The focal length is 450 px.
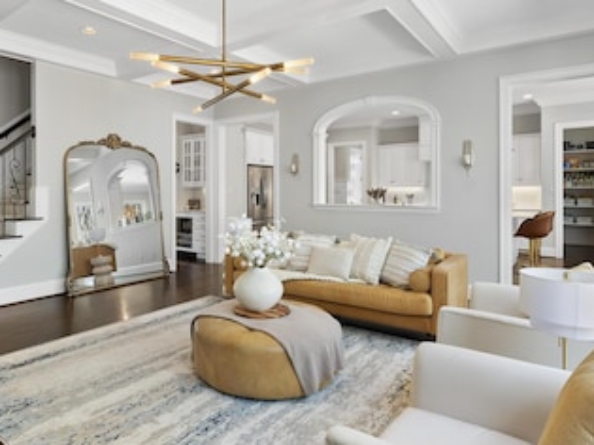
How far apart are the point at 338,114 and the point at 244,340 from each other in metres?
4.18

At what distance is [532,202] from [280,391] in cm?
738

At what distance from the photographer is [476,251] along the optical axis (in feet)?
17.6

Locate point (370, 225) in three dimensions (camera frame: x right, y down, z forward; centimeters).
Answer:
(87, 1, 598)

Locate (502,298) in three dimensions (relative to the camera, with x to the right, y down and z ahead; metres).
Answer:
(1.33, 0.49, 3.28)

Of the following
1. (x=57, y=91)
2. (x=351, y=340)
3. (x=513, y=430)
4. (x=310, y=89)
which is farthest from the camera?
(x=310, y=89)

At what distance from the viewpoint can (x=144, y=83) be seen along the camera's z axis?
19.8ft

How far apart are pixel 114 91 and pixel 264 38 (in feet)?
8.55

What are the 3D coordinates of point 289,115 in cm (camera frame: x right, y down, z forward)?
(-17, -157, 646)

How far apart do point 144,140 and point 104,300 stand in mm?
2438

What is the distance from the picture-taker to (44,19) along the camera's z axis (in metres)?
3.90

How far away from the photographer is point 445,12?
14.1 ft

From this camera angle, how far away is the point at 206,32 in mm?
4350

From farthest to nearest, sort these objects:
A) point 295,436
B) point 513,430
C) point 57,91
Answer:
1. point 57,91
2. point 295,436
3. point 513,430

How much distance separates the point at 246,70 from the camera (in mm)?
3227

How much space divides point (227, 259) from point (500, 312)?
270 cm

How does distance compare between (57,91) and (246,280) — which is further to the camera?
(57,91)

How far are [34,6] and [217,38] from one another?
174 centimetres

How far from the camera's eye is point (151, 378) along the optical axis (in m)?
2.96

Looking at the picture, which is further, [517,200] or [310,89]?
[517,200]

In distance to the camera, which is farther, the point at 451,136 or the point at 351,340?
the point at 451,136

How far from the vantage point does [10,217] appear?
509cm

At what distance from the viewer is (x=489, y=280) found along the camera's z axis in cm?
526
